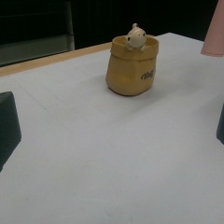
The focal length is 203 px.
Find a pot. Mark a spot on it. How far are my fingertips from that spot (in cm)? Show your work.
Where the fingertips would meet: at (117, 103), depth ≈ 10.8 cm
Pot: at (132, 67), depth ≈ 30.1 cm
Ahead = object depth - fingertip depth = 30.1 - 10.8 = 19.3 cm
Right of the fingertips ≈ 3.2 cm
Down from the fingertips ≈ -6.2 cm
Total distance = √(ahead² + right² + down²) = √(19.3² + 3.2² + (-6.2)²) = 20.5 cm
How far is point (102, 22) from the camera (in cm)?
194.9
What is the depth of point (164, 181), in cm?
19.6
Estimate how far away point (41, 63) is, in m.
0.492
